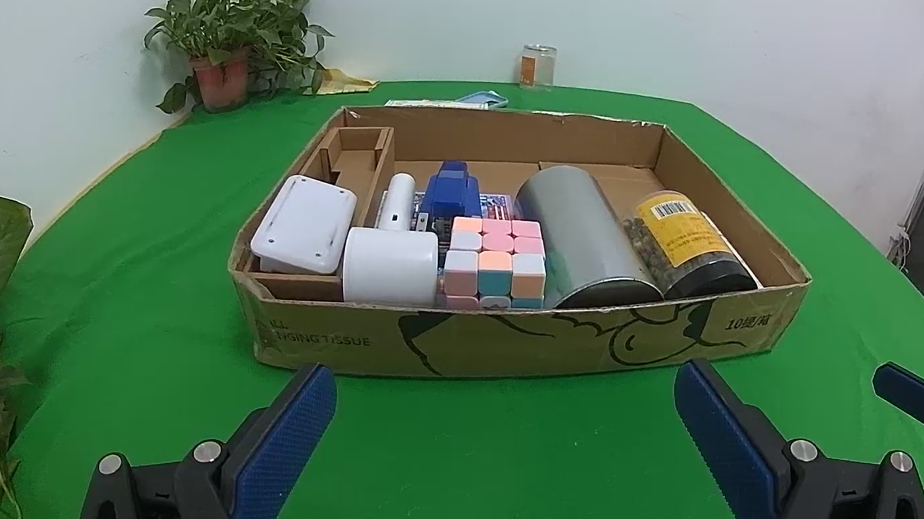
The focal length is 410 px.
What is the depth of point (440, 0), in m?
0.889
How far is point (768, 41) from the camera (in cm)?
99.5
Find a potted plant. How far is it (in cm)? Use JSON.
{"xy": [242, 28], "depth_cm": 63.5}
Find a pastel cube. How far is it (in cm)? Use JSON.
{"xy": [460, 263], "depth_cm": 23.8}
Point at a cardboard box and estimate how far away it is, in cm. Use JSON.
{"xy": [297, 317], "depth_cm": 23.6}
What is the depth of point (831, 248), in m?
0.476
